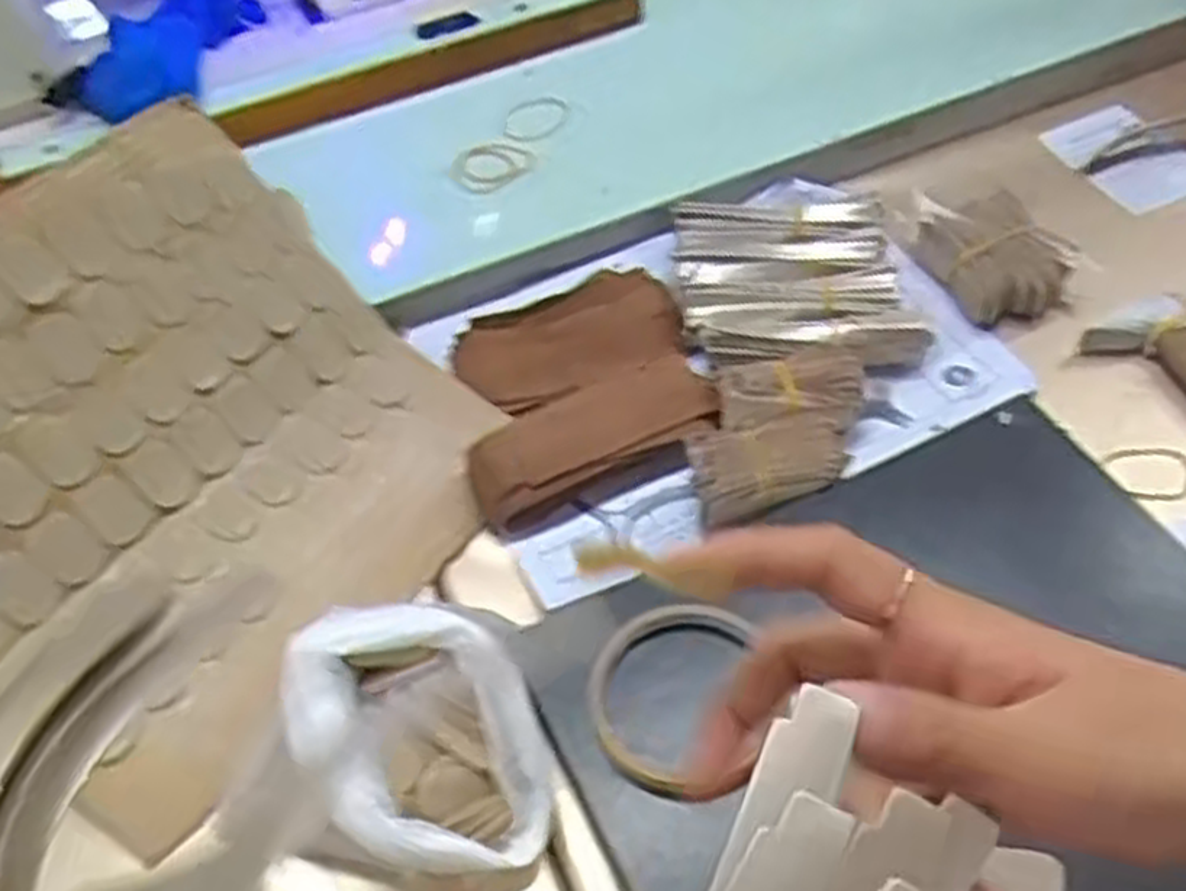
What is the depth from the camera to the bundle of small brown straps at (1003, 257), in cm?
66.1
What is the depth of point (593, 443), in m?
0.574
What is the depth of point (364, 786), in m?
0.462
